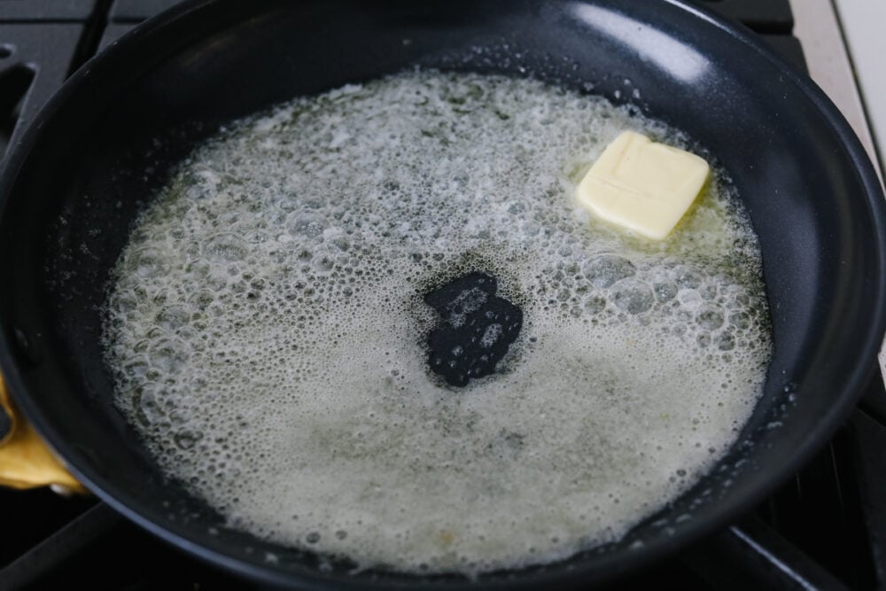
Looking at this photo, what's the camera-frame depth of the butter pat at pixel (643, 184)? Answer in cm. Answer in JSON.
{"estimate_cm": 42}

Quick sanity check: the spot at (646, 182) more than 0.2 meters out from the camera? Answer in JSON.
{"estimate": true}

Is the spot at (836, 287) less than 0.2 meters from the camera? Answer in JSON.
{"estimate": false}

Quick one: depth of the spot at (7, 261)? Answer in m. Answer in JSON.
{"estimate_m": 0.37}

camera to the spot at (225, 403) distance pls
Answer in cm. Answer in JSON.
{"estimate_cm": 38}

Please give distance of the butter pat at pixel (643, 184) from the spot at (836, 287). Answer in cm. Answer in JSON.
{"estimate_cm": 7}

